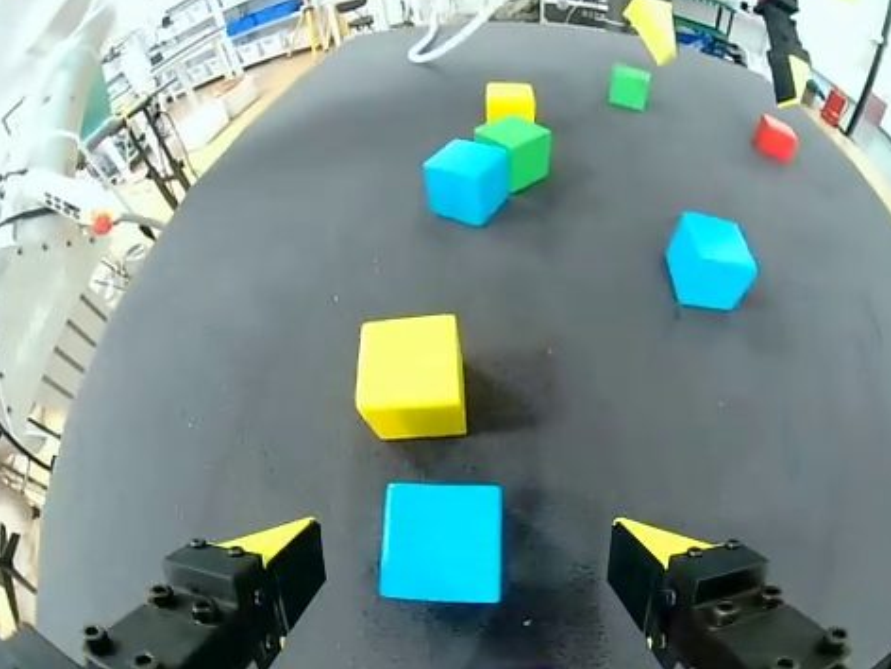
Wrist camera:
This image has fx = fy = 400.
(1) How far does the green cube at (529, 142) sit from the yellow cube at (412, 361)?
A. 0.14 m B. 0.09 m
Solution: A
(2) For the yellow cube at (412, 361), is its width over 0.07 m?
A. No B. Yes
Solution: A
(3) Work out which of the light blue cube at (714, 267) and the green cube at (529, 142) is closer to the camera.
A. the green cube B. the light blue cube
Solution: B
